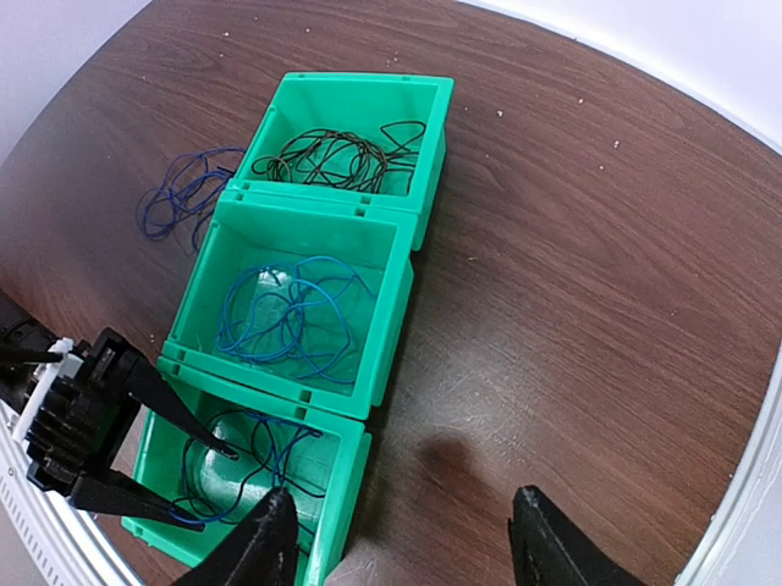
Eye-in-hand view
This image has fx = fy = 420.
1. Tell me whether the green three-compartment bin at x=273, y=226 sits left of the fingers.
Yes
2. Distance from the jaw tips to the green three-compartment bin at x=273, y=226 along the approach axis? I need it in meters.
About 0.216 meters
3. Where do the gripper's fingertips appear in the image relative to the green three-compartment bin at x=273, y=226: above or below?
Below
